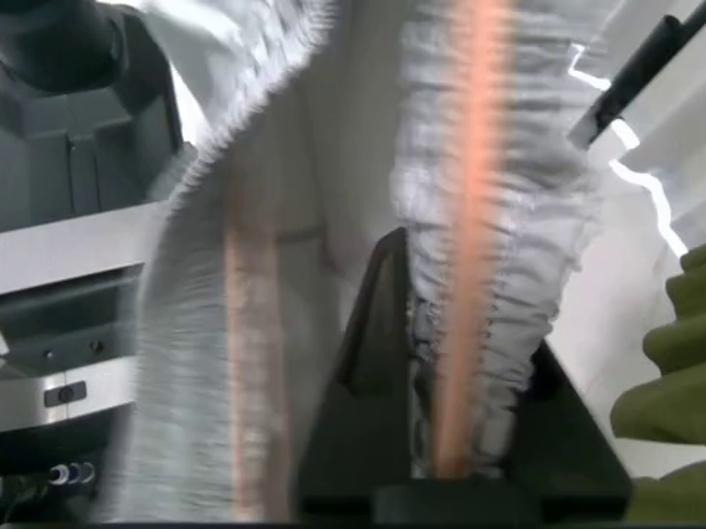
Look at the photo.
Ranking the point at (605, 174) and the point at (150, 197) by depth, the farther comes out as the point at (605, 174).
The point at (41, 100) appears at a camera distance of 406 millimetres.
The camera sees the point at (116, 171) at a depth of 396 millimetres.
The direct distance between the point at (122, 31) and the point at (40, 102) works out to 92 millimetres.
